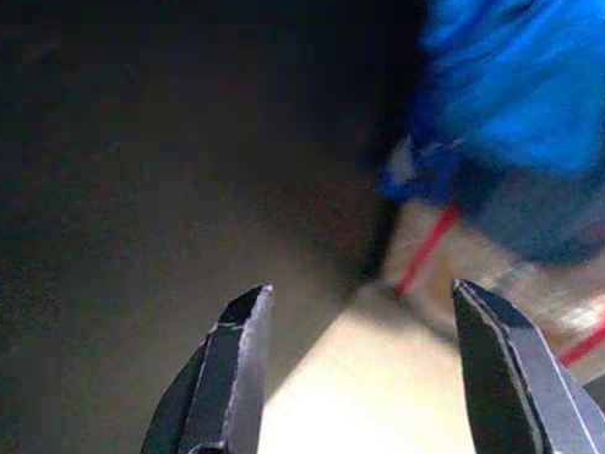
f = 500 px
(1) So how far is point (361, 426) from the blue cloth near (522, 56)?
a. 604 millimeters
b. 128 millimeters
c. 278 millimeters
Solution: a.
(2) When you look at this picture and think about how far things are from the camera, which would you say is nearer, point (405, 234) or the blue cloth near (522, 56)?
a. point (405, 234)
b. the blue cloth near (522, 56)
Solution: b.
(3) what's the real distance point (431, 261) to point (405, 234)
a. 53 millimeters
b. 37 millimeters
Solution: a.
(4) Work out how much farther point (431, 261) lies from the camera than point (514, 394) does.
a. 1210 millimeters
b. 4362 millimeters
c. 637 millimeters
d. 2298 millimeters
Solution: c.
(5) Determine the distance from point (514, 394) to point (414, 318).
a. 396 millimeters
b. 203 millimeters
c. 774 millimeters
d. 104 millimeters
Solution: c.
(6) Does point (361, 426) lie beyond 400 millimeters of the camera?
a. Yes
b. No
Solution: a.
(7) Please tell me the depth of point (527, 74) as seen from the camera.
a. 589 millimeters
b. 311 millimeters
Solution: b.
